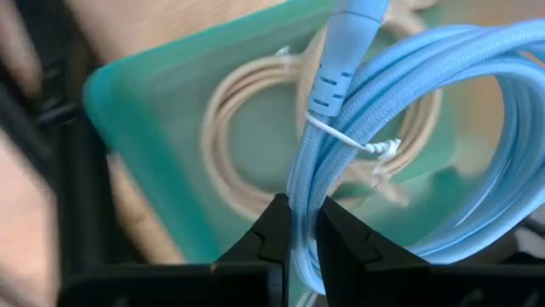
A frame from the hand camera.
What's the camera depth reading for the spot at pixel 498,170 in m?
0.127 meters

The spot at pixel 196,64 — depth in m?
0.198 meters

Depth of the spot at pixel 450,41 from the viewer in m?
0.083 meters

